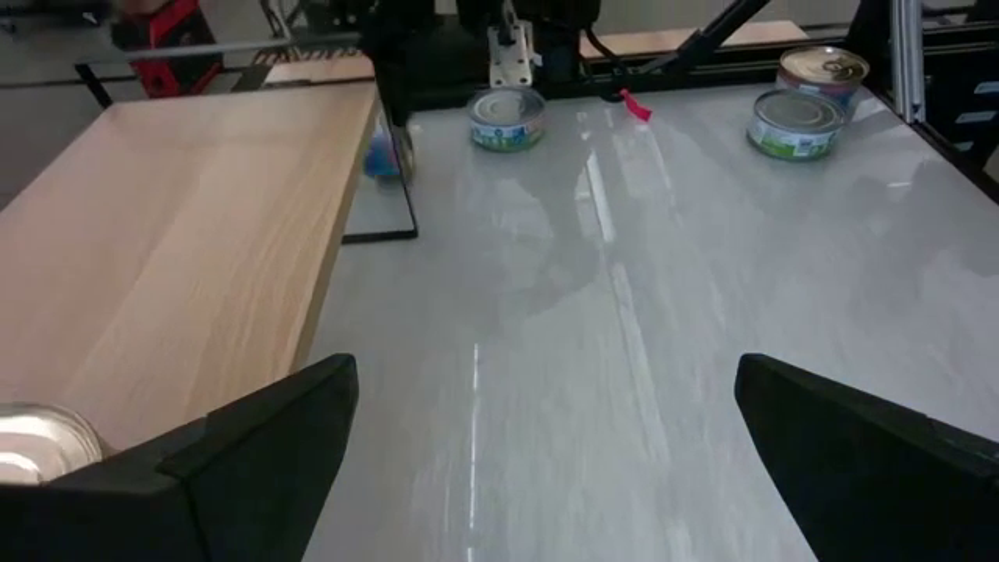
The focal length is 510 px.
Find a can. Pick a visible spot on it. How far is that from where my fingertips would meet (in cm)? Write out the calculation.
Where the fingertips would meet: at (551, 375), depth ≈ 11.0 cm
Can: at (799, 119), depth ≈ 50.1 cm
Forward = object depth − fingertip depth = 50.1 − 11.0 = 39.1 cm
Right of the fingertips ≈ 28.5 cm
Down from the fingertips ≈ -18.6 cm
Straight-line distance = √(forward² + right² + down²) = √(39.1² + 28.5² + (-18.6)²) = 51.8 cm
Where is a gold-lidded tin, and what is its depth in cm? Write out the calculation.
Position in the image: (823, 71)
Opposite edges: (780, 59), (860, 83)
Apparent size = √((860 − 780)² + (83 − 59)²) = 84 px
Actual size ≈ 8.4 cm
Depth = focal length × actual size / apparent size = 510 × 8.4 / 84 = 51.0 cm
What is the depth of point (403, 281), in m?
0.434
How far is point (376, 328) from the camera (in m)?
0.403
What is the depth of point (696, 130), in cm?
55.6
